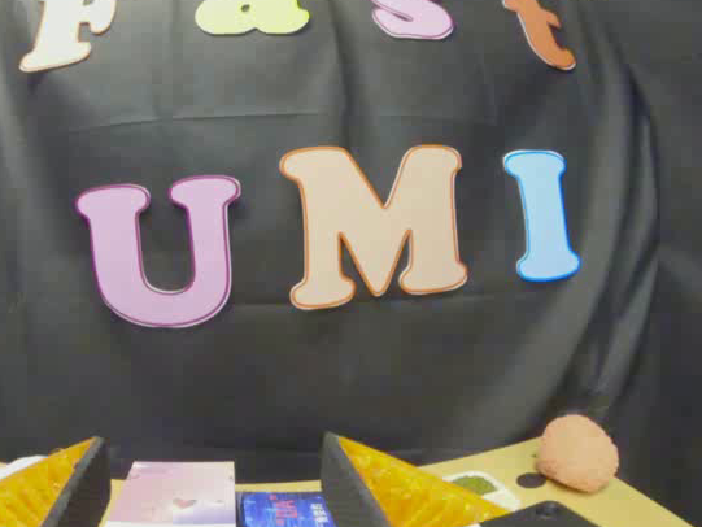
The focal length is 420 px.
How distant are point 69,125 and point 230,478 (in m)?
0.775

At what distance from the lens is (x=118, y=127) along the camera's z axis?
2.217ft

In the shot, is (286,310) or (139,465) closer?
(139,465)

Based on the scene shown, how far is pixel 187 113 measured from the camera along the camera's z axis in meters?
0.703

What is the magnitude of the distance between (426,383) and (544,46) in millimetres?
1023

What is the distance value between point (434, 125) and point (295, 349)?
1.886 feet

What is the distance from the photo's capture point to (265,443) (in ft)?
2.502

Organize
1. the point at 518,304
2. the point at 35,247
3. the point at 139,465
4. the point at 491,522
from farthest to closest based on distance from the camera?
the point at 518,304, the point at 35,247, the point at 139,465, the point at 491,522

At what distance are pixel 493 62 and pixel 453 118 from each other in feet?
0.817

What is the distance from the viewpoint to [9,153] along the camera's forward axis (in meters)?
0.614

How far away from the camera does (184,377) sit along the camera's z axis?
0.723 metres

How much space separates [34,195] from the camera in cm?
64.2

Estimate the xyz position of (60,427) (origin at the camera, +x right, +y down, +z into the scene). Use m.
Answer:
(-0.557, 0.386, 0.644)

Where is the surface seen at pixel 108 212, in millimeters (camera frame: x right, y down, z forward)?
(-437, -114, 682)

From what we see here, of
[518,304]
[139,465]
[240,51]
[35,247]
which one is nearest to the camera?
[139,465]

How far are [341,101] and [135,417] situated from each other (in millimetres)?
808

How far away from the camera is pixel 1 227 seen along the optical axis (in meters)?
0.615

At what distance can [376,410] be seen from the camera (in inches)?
31.69

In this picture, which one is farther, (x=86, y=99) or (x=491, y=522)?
(x=86, y=99)

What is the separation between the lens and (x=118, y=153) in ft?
2.231

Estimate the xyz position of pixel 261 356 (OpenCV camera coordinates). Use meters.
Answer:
(-0.159, 0.196, 0.754)

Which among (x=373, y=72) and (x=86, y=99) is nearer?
(x=86, y=99)

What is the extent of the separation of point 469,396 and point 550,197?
51.6 centimetres
